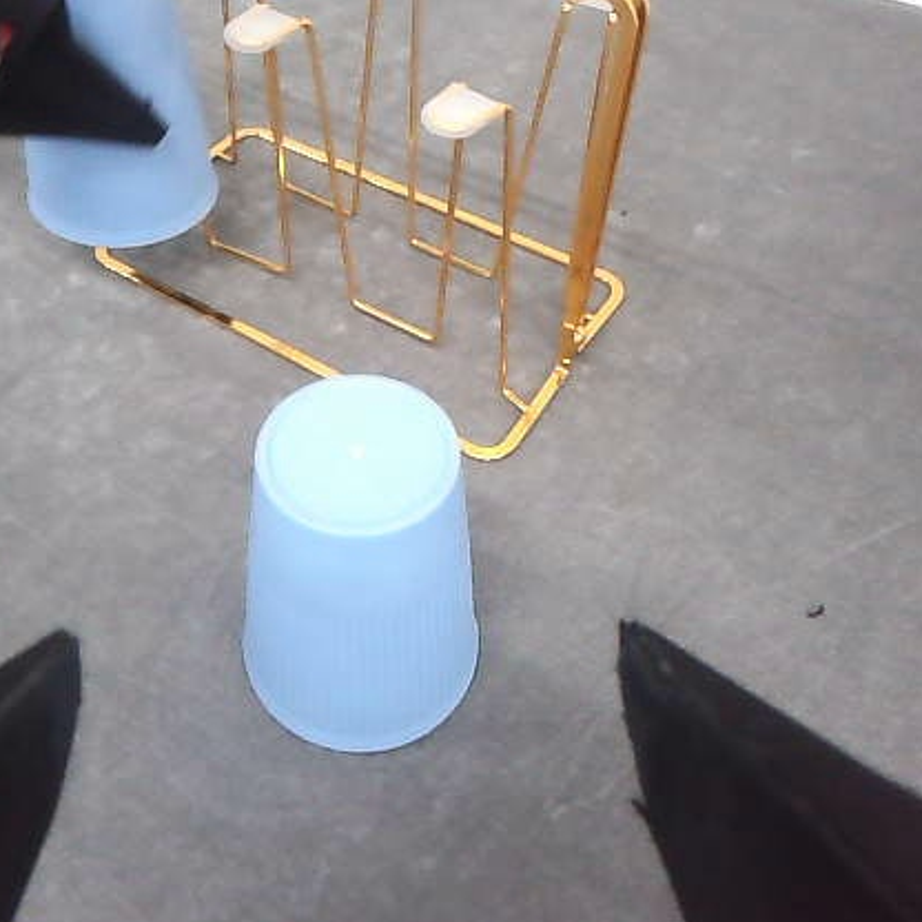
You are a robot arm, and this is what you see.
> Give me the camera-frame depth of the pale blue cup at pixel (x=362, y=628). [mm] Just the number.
281
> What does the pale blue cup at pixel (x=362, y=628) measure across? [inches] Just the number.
2.5
